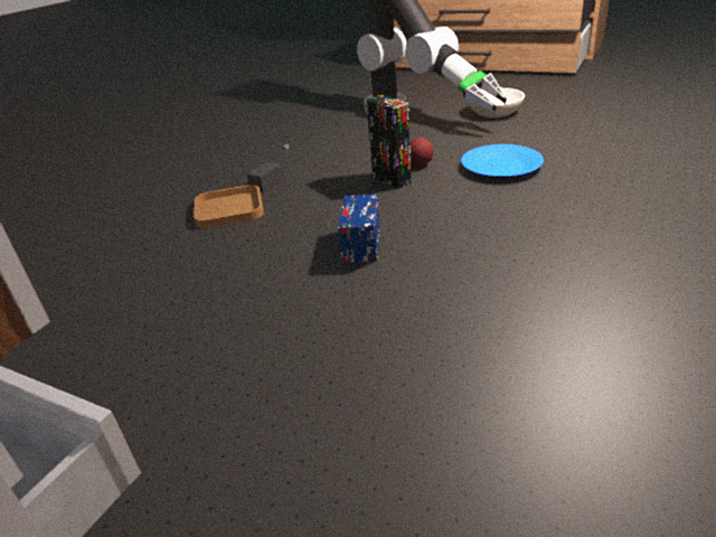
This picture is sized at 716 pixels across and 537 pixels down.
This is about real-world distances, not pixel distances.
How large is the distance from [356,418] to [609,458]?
0.291 m

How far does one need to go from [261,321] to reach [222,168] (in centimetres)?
67.4

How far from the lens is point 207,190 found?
1319 mm

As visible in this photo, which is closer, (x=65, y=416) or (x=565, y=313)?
(x=65, y=416)

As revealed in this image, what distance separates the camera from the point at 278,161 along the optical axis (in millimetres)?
1431

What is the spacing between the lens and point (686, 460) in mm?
606

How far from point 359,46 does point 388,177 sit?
0.561m

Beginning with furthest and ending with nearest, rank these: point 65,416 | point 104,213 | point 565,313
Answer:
point 104,213 → point 565,313 → point 65,416

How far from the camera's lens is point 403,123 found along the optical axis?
1.165 metres

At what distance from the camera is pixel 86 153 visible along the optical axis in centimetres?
161.4

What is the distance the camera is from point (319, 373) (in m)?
0.771

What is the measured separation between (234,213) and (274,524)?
2.450ft

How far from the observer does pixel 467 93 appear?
1412 millimetres

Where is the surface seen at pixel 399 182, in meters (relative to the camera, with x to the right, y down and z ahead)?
(0.092, -0.188, 1.228)

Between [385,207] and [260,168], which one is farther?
[260,168]

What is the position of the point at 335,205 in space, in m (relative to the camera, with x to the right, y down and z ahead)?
(-0.049, -0.135, 1.195)

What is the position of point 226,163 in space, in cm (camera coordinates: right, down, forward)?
(-34.1, -27.1, 145.0)

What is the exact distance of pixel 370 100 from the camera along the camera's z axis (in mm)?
1191

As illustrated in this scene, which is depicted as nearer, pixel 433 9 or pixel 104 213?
pixel 104 213

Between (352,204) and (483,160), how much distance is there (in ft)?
1.425

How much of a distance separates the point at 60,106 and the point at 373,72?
123.3 cm

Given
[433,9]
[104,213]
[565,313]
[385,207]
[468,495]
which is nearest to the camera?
[468,495]

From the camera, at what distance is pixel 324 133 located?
1.575 meters
